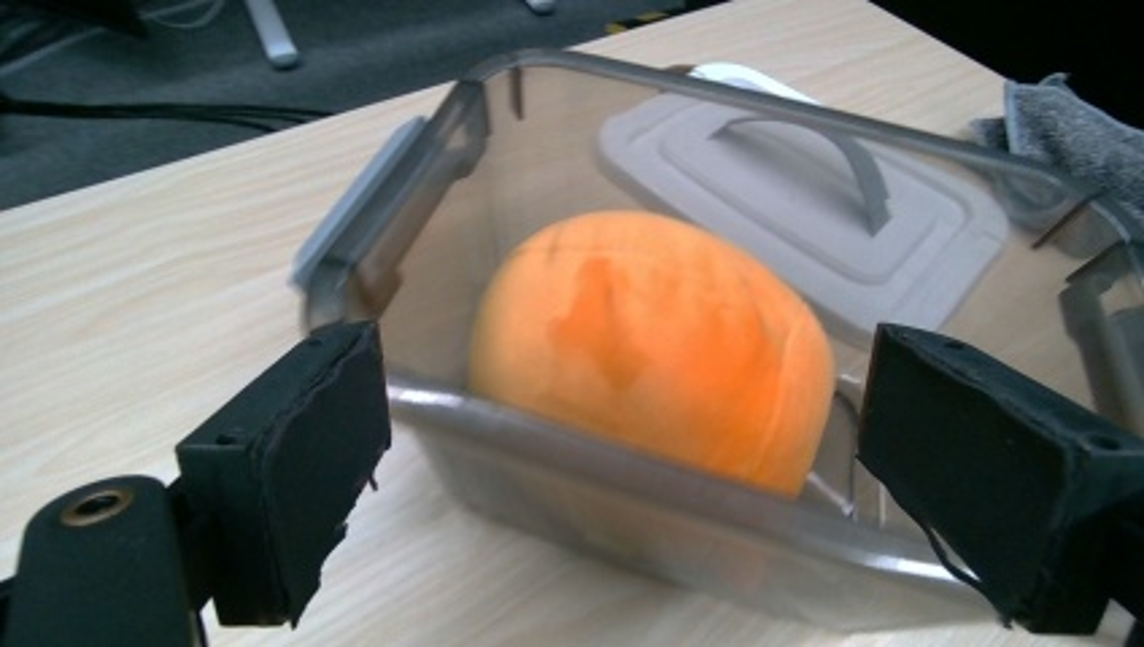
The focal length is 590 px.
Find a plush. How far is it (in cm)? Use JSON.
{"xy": [648, 341], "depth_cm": 18.3}
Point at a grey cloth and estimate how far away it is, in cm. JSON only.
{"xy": [1053, 128], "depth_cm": 37.8}
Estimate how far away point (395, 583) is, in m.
0.232
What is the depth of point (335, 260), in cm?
16.1
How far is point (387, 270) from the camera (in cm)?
17.9
